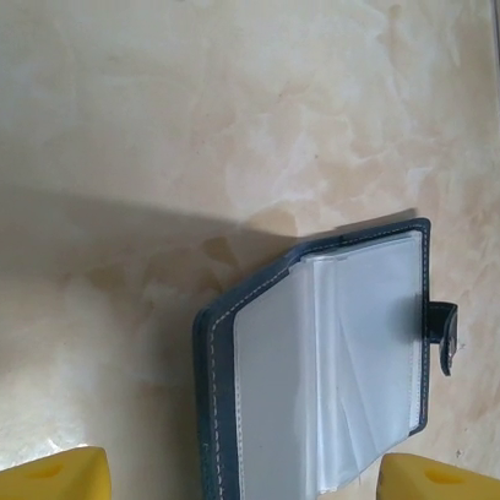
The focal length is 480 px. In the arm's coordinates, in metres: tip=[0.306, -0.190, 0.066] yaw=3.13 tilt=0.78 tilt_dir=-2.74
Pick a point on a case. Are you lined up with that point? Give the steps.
Case: at (313, 352)
Spot straight below the gripper: (195, 445)
Offset right in the image: about 0.070 m
Offset up in the image: about 0.003 m
Image right, in the arm's axes = (cos(yaw), sin(yaw)) = (cos(3.13), sin(3.13)) = (-1.000, 0.012)
Image up, in the arm's axes = (-sin(yaw), cos(yaw)) = (-0.012, -1.000)
Move = offset right * image right + offset up * image up = 0.070 * (-1.000, 0.012) + 0.003 * (-0.012, -1.000) = (-0.070, -0.002) m
Goal = tip + move = (0.306, -0.190) + (-0.070, -0.002) = (0.236, -0.192) m
Length of the move = sqrt((-0.070)^2 + (-0.002)^2) = 0.070 m
Lined up (within 0.02 m)? 0.070 >= 0.02, so no
